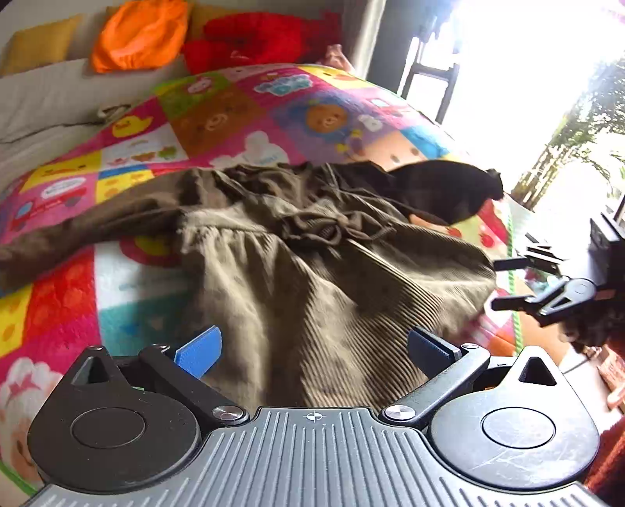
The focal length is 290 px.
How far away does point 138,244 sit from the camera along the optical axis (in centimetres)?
26.5

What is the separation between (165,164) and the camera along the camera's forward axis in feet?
1.628

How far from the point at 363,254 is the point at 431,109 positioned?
10.120ft

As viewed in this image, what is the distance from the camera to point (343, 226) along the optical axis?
1.066ft

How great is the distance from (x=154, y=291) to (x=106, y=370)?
0.176m

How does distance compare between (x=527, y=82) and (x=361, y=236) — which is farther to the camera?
(x=527, y=82)

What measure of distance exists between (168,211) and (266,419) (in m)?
0.268

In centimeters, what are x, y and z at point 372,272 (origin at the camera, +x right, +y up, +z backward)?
(5.4, -1.2, -26.9)

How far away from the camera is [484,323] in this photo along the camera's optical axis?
0.979 ft

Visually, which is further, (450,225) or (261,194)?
(450,225)

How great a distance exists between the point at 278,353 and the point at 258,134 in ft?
1.601

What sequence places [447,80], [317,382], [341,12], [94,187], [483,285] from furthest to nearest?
[447,80], [341,12], [94,187], [483,285], [317,382]

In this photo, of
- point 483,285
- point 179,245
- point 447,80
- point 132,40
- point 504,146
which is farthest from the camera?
point 447,80

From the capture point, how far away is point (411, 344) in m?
0.125

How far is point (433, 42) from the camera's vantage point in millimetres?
2026

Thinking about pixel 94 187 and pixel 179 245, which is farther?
pixel 94 187

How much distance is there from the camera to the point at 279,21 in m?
0.777

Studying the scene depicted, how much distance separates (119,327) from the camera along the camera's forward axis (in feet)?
0.622

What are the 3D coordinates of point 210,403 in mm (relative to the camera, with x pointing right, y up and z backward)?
(-27, -37, -66)

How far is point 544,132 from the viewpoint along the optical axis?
1449 mm

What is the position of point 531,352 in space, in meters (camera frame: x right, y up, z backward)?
(0.073, -0.032, -0.076)

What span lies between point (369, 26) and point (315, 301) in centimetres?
99.5
